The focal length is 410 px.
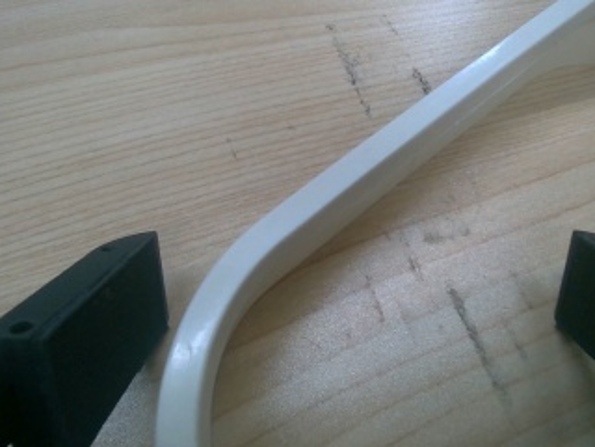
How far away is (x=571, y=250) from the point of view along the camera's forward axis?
0.08m

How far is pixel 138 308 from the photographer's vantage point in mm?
77

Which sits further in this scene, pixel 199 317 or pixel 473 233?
pixel 473 233

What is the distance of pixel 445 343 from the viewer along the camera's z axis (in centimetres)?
9.3

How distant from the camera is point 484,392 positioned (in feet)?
0.29

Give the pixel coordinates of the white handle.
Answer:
[343,200]

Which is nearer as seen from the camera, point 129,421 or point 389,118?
point 129,421

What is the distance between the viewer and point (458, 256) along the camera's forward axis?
0.10 metres

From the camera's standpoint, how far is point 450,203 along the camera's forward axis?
0.11m

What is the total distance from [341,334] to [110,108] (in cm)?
9.9

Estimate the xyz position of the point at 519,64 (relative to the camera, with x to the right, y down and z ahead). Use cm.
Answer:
(5.5, -4.0, 9.7)

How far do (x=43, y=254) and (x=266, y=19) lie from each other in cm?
10.4

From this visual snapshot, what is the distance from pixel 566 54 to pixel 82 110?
0.16 meters

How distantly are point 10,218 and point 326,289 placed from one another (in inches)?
3.48

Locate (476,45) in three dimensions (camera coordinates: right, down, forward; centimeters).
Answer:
(6.2, -6.1, 13.6)

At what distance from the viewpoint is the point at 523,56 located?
96 mm

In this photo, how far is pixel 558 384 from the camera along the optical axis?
0.287ft

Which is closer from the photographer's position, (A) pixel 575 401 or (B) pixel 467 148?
(A) pixel 575 401
